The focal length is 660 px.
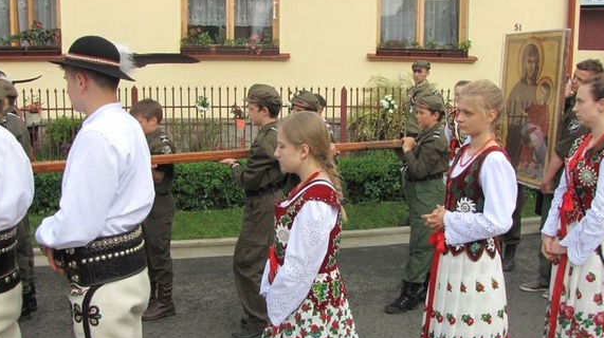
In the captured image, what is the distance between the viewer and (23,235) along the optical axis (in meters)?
5.40

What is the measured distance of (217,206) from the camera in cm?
946

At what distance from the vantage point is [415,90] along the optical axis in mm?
8348

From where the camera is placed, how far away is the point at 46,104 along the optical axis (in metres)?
11.8

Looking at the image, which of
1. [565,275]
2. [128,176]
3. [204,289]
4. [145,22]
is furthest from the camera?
[145,22]

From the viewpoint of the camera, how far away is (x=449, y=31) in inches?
517

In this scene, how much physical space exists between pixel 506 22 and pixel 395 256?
286 inches

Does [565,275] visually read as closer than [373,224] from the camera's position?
Yes

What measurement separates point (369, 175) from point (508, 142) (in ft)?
11.4

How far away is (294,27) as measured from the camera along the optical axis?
12212 millimetres

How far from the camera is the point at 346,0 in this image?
40.3ft

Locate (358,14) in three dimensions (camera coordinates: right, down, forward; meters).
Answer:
(1.04, -2.87, 12.34)

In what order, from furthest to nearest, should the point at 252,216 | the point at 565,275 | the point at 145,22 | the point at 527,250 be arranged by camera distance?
1. the point at 145,22
2. the point at 527,250
3. the point at 252,216
4. the point at 565,275

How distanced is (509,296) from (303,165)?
3715mm

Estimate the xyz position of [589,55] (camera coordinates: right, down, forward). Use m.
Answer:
(9.37, -3.70, 21.53)

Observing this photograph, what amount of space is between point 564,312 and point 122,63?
106 inches

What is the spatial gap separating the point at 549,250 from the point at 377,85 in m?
8.90

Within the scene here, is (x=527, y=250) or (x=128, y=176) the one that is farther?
(x=527, y=250)

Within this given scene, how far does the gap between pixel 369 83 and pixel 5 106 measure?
7857 millimetres

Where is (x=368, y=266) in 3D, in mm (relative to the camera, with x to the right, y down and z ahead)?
(710, 1042, 7037)

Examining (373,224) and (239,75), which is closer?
(373,224)

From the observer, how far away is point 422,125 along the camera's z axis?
18.1 feet

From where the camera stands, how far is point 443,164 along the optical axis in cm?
560
